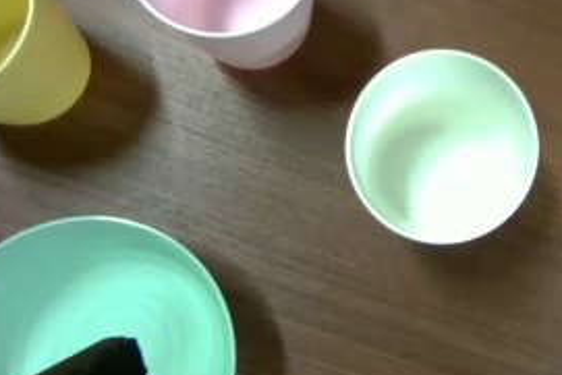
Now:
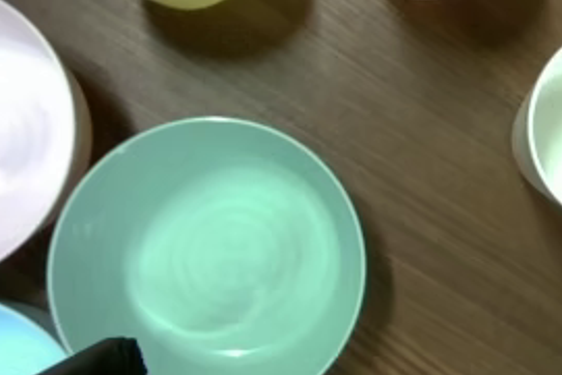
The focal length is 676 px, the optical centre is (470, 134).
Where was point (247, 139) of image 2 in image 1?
[104, 235]
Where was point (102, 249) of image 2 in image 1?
out of view
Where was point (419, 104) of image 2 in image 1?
[277, 167]
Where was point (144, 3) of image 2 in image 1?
out of view
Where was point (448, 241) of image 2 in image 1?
[329, 291]
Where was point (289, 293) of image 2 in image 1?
out of view
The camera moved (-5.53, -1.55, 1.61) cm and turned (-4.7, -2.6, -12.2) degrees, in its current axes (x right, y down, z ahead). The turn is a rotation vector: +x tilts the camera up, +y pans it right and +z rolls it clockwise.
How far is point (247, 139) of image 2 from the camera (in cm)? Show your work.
Same point in image 1: (104, 235)
Lens distortion: small
Corrected for the turn = (104, 235) rotated by (4.7, 2.6, 12.2) degrees = (137, 104)
Shift in x = 137 - 247 = -110 px
Pixels from centre = 137 - 470 = -333 px
Depth = (focal length * move right - pixels from centre * move ahead) / shift = (676 * (-5.53) - (-333) * 1.61) / (-110) = (-3738.28 - (-536.13)) / (-110) = -3202.15 / (-110) = 29.1 cm
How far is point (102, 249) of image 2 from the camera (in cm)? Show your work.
Same point in image 1: out of view, so can't triangulate
Estimated depth ~ 28.1 cm
